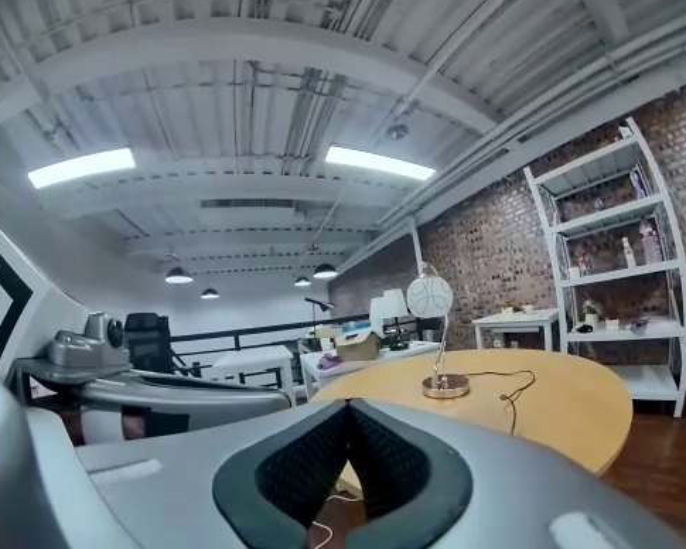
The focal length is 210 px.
Input: Distance from camera: which is greater, the point at <490, 269> or the point at <180, 279>?
Output: point at <180, 279>
Input: In the actual world, the point at <526, 181> is how far from the point at <453, 316> in metres? Digits only.
Output: 2.08
Input: How far back from the lens is the point at <170, 365> in metres? Digits only.
Output: 1.56
Input: please estimate depth for the point at <453, 316>
(in metres) Digits only.
Output: 2.99
Input: Judging from the image, how far is the point at <180, 279> from the point at <170, 365> in metres? Digits only.
Output: 2.51
Input: The point at <200, 125> — depth in metres? Digits only.
Output: 1.71
